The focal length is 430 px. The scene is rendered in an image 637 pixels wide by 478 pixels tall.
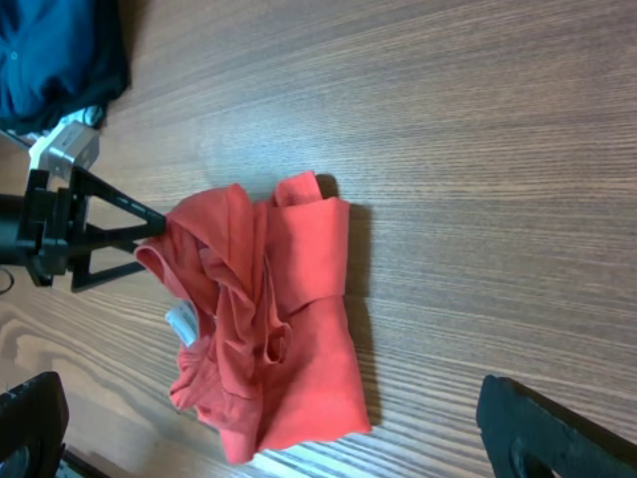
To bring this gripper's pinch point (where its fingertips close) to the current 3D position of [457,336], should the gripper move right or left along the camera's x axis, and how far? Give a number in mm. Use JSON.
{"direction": "right", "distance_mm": 110}

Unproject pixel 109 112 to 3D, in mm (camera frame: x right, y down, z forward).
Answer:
(-300, -182, 591)

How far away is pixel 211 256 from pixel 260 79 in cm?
20.8

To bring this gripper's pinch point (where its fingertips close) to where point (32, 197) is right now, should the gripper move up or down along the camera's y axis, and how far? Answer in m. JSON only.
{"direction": "up", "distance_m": 0.064}

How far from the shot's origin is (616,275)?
28.0cm

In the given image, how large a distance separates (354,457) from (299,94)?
33.0 cm

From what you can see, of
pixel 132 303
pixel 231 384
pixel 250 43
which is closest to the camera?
pixel 231 384

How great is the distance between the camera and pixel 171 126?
51.4 cm

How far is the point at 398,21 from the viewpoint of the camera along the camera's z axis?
0.369 meters

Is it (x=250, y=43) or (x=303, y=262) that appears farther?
(x=250, y=43)

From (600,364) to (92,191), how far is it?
362 mm

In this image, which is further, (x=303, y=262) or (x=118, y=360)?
(x=118, y=360)

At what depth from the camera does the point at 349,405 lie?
0.341 metres

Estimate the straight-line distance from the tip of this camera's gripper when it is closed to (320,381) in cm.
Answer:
26.9

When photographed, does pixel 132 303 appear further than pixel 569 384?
Yes

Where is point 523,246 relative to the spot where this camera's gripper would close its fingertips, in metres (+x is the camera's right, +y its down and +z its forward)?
(0.149, -0.030, 0.213)

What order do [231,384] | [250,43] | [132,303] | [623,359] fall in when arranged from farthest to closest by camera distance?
[132,303] → [250,43] → [231,384] → [623,359]

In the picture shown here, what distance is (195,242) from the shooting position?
1.175 ft

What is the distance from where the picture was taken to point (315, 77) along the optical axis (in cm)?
40.9

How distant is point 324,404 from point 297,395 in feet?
0.079

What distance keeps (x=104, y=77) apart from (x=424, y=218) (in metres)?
0.474

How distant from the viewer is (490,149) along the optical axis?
12.76 inches

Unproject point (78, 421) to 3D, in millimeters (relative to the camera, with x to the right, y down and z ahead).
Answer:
(-338, 258, 576)

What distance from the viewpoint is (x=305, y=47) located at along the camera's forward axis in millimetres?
418

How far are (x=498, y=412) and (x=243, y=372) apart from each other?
27.7cm

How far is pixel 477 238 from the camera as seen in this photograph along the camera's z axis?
32.4cm

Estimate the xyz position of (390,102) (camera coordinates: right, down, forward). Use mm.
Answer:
(60, -114, 367)
